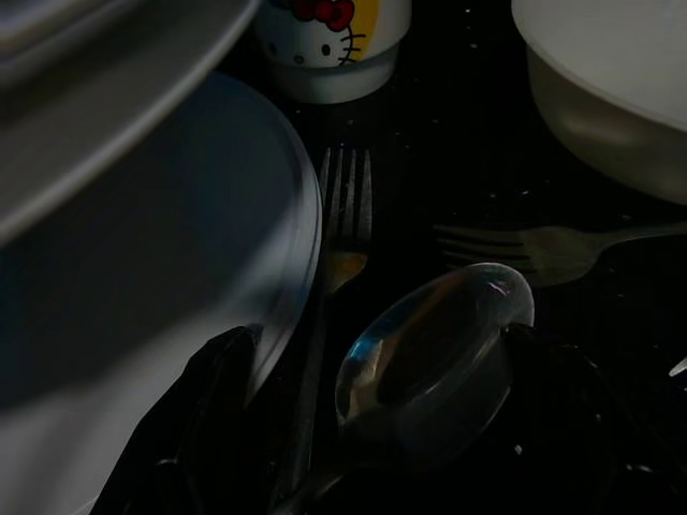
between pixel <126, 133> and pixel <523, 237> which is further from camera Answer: pixel <523, 237>
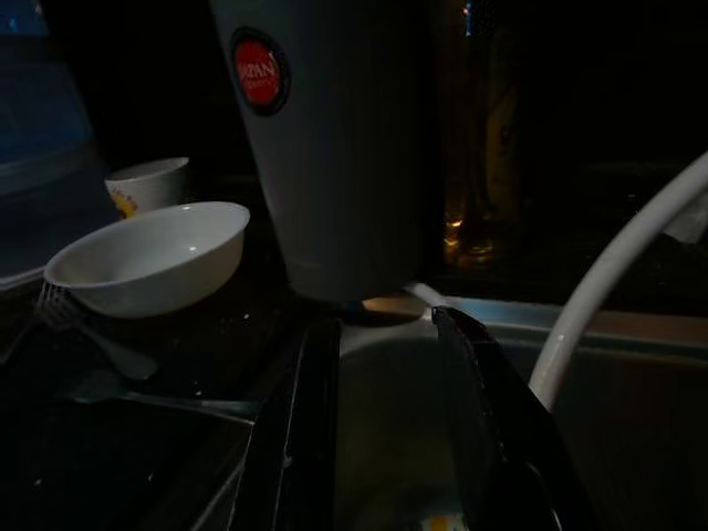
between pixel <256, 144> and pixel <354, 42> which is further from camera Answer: pixel <256, 144>
